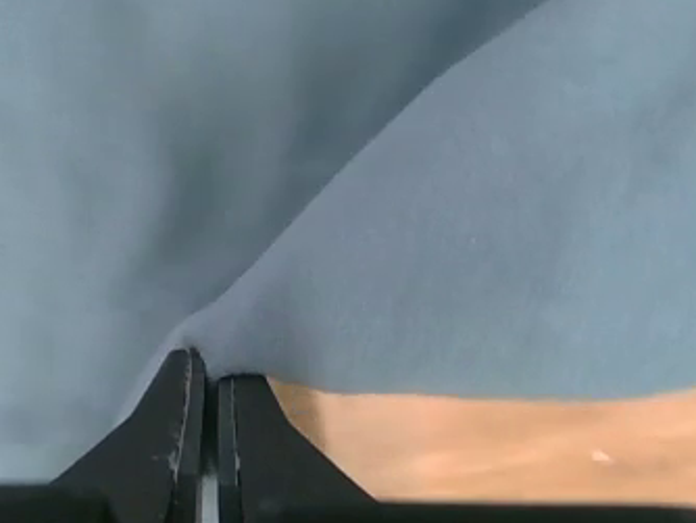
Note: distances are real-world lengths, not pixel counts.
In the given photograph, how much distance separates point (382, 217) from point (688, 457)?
14.2 cm

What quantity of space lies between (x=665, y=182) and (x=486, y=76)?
5.8 cm

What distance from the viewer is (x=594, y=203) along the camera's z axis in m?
0.228

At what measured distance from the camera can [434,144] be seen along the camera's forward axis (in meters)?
0.212

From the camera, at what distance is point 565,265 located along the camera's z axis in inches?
9.17

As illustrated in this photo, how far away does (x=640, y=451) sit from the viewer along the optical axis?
27.8 centimetres

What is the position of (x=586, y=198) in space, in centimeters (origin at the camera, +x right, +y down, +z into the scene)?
(6.2, -1.6, 22.7)

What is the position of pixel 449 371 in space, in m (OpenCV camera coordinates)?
(0.028, 0.031, 0.236)

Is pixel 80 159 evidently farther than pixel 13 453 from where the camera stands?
No

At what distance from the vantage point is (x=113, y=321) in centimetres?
26.1

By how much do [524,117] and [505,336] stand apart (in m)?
0.061

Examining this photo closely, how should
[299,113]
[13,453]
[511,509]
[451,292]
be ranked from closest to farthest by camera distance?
[511,509], [451,292], [299,113], [13,453]

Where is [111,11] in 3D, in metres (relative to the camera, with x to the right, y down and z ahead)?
(-0.070, -0.074, 0.236)

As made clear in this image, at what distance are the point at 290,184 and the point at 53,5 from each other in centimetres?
8.9

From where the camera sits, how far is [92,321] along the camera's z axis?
26.1 cm

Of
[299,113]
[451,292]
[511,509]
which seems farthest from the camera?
[299,113]

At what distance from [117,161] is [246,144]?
0.134ft

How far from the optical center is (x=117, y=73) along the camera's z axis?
24.0cm

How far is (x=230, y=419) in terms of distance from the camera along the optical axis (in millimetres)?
108

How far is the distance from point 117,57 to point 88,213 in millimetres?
50

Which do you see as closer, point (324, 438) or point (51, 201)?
point (51, 201)

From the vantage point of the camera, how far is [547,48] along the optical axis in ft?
0.707
